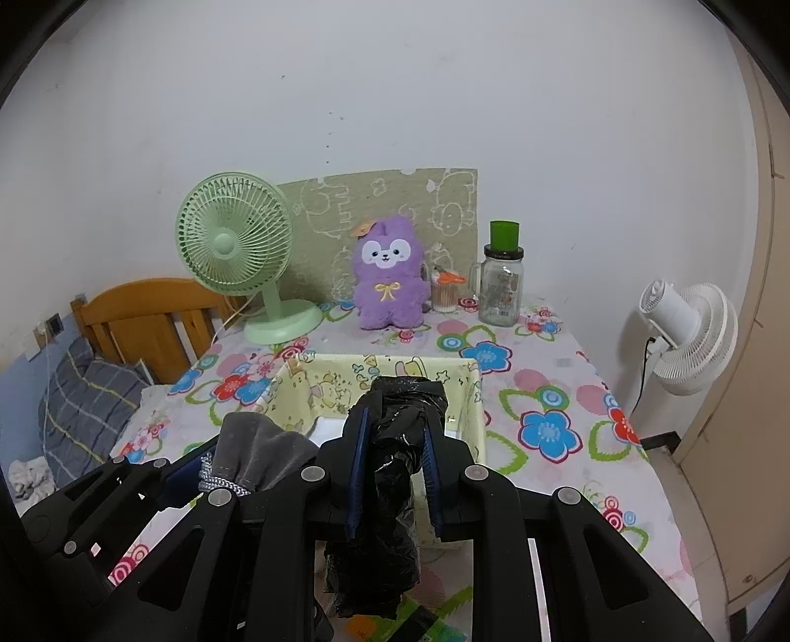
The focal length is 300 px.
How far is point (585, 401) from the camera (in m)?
0.342
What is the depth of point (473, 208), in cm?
56.8
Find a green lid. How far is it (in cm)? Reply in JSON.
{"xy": [503, 230], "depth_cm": 45.9}
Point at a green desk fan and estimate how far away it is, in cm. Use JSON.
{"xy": [234, 228], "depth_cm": 39.5}
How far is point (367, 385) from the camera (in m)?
0.313
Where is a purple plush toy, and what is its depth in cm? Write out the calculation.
Location: (390, 291)
Edge pixels: (355, 274), (420, 270)
Size in pixels = √((420 − 355)² + (274 − 270)²) = 65 px
Actual size ≈ 12.1 cm
Distance = focal length × actual size / size in pixels = 300 × 12.1 / 65 = 55.8 cm
